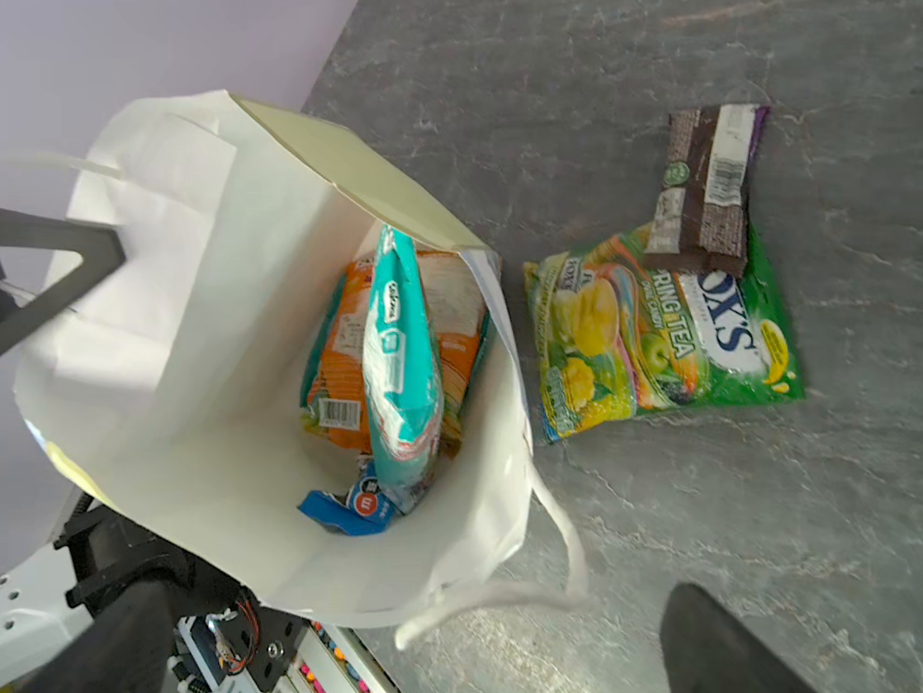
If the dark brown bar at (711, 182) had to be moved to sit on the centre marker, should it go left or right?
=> left
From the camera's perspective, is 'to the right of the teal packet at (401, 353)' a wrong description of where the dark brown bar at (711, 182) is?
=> no
